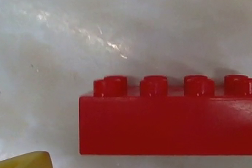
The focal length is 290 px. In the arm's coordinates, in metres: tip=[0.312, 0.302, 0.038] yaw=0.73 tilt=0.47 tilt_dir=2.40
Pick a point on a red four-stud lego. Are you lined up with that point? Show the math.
Red four-stud lego: at (178, 121)
Spot straight below the gripper: (162, 164)
Error right in the picture ≈ 0.006 m
Error up in the picture ≈ 0.014 m
Picture right, in the arm's axes = (cos(yaw), sin(yaw)) = (cos(0.73), sin(0.73)) = (0.745, 0.667)
Picture up, in the arm's axes = (-sin(yaw), cos(yaw)) = (-0.667, 0.745)
Move = error right × picture right + error up × picture up = 0.006 × (0.745, 0.667) + 0.014 × (-0.667, 0.745) = (-0.005, 0.014) m
Target = tip + move = (0.312, 0.302) + (-0.005, 0.014) = (0.307, 0.316) m
Distance to move = √((-0.005)² + 0.014²) = 0.015 m
Lined up (within 0.02 m)? 0.015 < 0.02, so yes
